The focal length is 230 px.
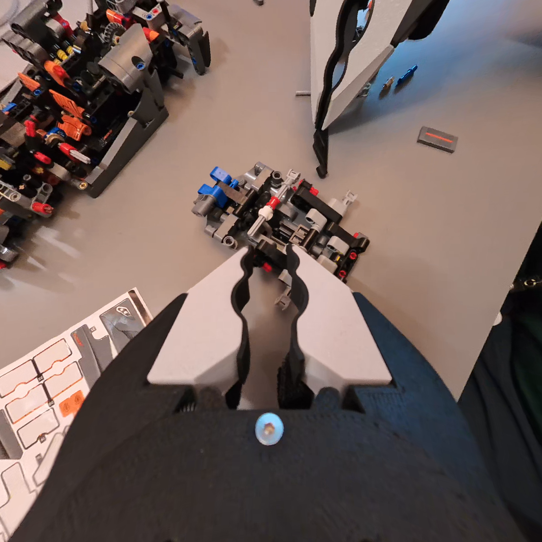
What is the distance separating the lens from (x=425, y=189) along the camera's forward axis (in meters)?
0.19

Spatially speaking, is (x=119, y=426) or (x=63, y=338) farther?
(x=63, y=338)

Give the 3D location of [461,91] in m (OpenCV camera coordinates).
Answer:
(0.181, -0.171, 0.216)

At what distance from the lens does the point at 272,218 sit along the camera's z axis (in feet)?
0.55

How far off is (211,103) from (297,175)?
121 millimetres

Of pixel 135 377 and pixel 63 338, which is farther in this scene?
pixel 63 338

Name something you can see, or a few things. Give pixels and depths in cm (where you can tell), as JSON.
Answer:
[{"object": "large dark car chassis", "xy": [76, 96]}, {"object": "sticker sheet", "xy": [50, 378], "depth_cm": 15.5}]

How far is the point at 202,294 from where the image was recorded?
9.3 cm

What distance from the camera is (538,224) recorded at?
0.18m

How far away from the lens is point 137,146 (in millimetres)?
196

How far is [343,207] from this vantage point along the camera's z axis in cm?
17.1

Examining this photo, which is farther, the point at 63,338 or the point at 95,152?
the point at 95,152

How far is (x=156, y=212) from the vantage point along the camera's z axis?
0.608 feet

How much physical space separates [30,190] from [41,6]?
14.7 centimetres

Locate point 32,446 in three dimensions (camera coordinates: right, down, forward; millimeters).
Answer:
(-152, 111, 145)

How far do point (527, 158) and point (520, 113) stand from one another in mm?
48

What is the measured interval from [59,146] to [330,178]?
209 mm

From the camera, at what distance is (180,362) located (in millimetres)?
67
